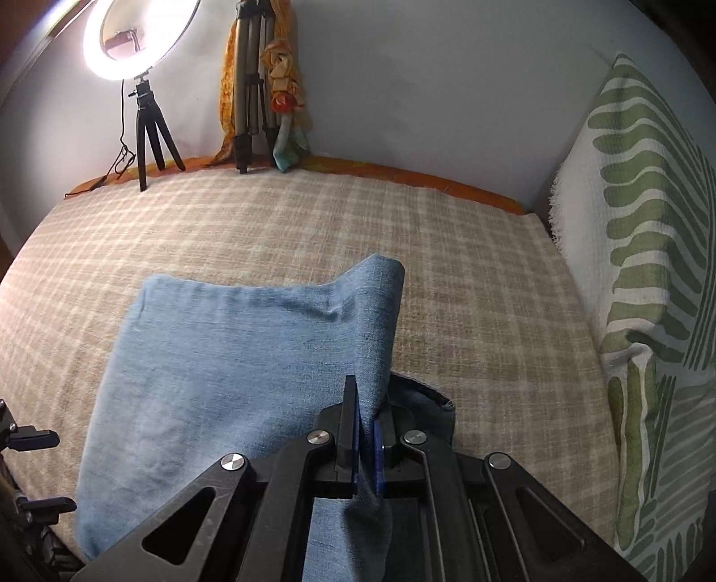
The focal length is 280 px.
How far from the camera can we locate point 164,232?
0.288 m

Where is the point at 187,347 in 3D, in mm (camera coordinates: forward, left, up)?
(190, 139, -32)

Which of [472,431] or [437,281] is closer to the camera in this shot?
[472,431]

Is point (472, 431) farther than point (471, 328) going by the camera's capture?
No

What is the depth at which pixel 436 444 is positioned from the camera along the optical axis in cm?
7.4

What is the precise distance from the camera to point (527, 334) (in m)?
0.259

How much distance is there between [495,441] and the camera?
19.2 cm

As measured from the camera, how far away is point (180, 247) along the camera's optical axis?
0.900 feet

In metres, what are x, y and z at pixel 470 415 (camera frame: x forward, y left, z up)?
(0.205, -0.093, -0.090)

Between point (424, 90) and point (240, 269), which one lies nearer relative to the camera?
point (240, 269)

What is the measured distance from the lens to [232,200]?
0.333 meters

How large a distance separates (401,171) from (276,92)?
0.829ft

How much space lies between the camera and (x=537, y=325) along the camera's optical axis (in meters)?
0.269

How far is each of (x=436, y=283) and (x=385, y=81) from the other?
1.078 ft

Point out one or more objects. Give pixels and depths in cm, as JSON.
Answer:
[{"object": "bed", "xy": [313, 233], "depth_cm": 30.6}]

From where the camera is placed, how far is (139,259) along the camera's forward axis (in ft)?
0.847

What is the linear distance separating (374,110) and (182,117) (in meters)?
0.370

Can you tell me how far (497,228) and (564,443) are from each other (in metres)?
0.312
